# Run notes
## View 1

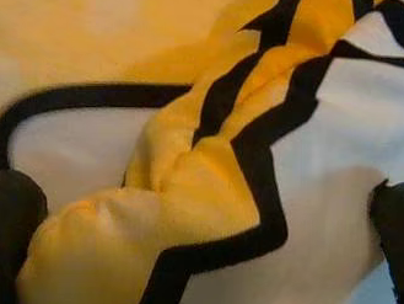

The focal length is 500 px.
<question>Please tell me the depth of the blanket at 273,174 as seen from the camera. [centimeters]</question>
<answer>9.0 centimeters.</answer>
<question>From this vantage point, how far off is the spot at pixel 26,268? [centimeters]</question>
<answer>8.2 centimeters.</answer>
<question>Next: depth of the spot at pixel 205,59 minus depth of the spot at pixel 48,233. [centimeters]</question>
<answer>4.8 centimeters.</answer>
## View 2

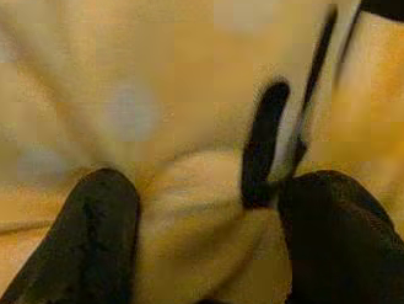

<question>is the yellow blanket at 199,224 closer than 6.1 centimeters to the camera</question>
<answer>No.</answer>
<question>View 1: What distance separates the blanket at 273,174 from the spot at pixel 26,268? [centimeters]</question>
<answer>4.6 centimeters.</answer>
